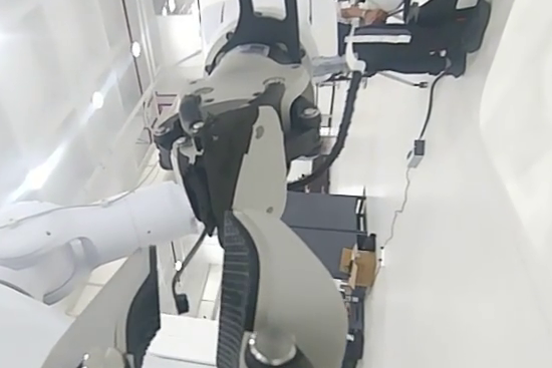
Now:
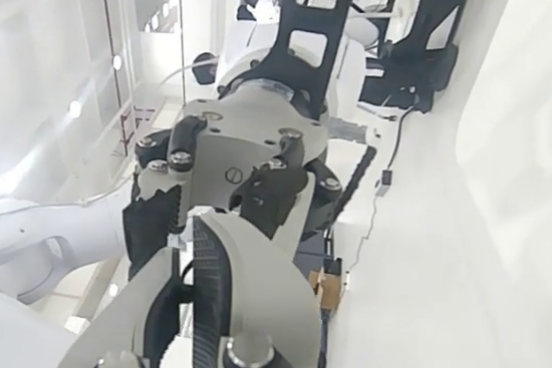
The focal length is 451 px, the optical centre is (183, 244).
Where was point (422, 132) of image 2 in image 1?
[455, 97]
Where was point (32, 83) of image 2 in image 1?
[54, 77]
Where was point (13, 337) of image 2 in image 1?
[37, 338]
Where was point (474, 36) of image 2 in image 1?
out of view
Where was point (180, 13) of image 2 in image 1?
out of view
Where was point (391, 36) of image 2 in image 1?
out of view
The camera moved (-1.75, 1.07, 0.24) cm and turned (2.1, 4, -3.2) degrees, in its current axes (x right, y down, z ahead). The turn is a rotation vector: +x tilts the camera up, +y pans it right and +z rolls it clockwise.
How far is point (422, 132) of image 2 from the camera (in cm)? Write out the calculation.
Same point in image 1: (455, 97)
Lens distortion: small
Corrected for the turn = (455, 97) rotated by (-2.1, -4, 3.2) degrees = (418, 134)
Shift in x = 418 - 422 = -4 px, too small to triangulate
Depth ~ 280.6 cm
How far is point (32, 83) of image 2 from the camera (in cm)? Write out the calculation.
Same point in image 1: (54, 77)
Lens distortion: small
Corrected for the turn = (54, 77) rotated by (-2.1, -4, 3.2) degrees = (30, 84)
Shift in x = 30 - 32 = -2 px, too small to triangulate
Depth ~ 578.9 cm
